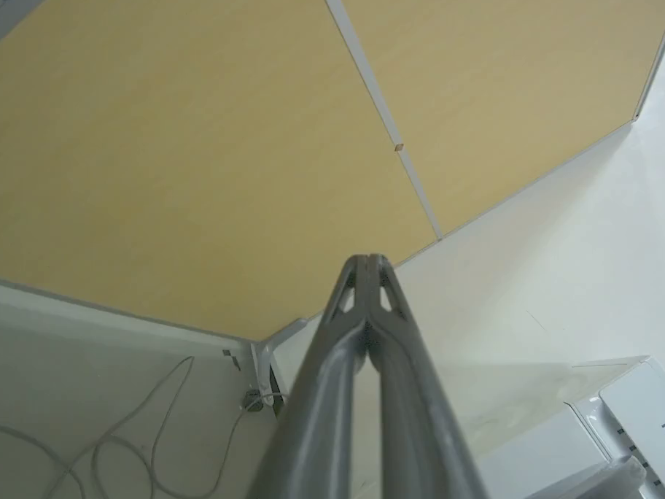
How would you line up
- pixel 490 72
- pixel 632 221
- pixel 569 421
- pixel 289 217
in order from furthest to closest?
pixel 632 221
pixel 289 217
pixel 490 72
pixel 569 421

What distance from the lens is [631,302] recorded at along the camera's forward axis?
0.874m

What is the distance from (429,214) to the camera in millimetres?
995

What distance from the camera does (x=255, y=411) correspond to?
1.138 metres

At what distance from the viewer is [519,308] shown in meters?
0.999

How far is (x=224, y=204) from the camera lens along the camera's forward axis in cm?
70.0

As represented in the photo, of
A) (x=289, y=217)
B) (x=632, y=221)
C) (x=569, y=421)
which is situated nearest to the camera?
(x=569, y=421)

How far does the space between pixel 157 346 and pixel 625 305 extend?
125.8cm

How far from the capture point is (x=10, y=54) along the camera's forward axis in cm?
41.0

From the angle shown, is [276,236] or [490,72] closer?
[490,72]

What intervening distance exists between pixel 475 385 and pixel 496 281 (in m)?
0.312

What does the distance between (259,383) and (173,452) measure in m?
0.369

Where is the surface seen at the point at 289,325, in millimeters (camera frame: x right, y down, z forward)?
(-144, 257, 1235)

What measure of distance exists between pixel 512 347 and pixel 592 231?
1.377ft

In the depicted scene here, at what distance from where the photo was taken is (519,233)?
41.73 inches

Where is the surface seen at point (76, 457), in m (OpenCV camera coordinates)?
(-0.451, 0.367, 0.667)

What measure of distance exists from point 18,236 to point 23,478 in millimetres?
377

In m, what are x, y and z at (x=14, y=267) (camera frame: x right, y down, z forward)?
(-0.538, 0.030, 0.649)

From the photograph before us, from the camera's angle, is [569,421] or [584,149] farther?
[584,149]

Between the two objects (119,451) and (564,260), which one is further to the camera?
(564,260)

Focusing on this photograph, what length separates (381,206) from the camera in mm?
881

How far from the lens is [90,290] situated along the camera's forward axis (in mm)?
759

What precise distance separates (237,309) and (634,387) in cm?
89.4
